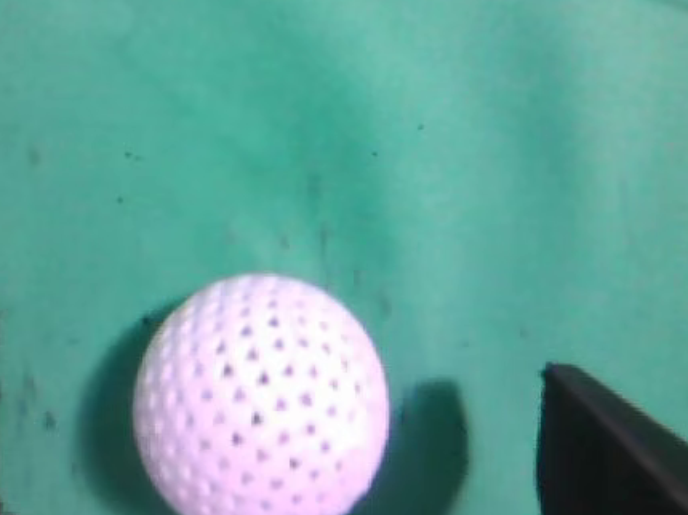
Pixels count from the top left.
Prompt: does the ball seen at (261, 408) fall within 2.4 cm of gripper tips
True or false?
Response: true

